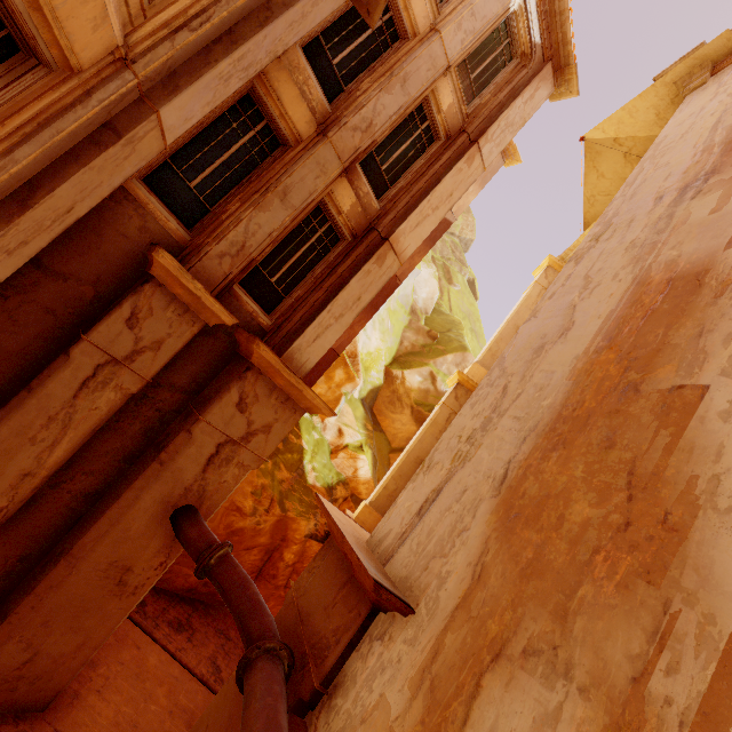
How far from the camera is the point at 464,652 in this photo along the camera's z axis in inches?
141

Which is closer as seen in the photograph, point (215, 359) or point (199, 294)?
point (199, 294)

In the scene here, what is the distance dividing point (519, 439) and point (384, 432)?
16698 mm

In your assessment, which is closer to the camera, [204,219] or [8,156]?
[8,156]

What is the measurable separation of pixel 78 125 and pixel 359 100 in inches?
220

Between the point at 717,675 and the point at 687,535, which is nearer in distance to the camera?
the point at 717,675

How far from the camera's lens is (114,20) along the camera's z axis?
11.1 ft

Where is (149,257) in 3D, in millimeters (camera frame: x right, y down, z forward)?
(-3555, -1773, 6004)

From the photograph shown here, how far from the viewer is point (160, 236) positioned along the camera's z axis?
6.12 metres

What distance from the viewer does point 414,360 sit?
23.5m

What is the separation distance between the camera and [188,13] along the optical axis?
13.0 ft

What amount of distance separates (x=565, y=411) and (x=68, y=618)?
8899 millimetres

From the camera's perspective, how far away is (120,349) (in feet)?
19.5

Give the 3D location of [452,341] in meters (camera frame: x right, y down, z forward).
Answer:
(6.23, -1.77, 26.41)

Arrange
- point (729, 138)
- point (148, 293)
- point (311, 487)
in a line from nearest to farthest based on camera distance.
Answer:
1. point (148, 293)
2. point (729, 138)
3. point (311, 487)

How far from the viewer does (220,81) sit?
479 cm

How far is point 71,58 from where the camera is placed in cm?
339

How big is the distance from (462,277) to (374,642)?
3760cm

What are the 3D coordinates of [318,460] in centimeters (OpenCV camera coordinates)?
(-213, 423, 1642)

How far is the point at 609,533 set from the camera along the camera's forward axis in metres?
3.34

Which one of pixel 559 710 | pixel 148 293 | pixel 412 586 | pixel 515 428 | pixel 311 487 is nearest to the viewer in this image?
pixel 559 710

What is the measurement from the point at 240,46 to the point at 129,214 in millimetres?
2951

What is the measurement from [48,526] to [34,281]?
4208 mm
